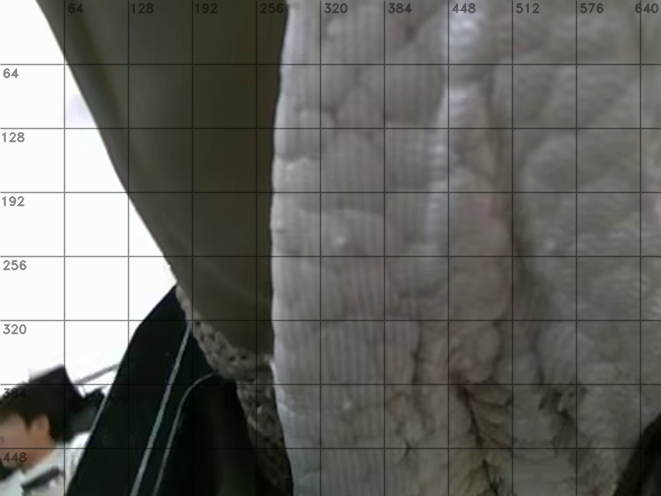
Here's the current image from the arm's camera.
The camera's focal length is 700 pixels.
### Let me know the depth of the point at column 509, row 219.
63 mm

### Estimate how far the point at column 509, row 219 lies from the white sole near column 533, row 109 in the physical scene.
12 mm

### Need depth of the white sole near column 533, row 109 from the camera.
66 mm

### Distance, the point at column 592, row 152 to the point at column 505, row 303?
17 mm

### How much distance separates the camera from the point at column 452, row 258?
61 mm

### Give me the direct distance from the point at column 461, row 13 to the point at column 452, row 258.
24 mm

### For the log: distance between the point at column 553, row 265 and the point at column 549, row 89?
18 mm

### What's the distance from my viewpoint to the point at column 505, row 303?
63 mm

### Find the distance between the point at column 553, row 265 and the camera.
61 mm

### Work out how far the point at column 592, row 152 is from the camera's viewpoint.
66 mm

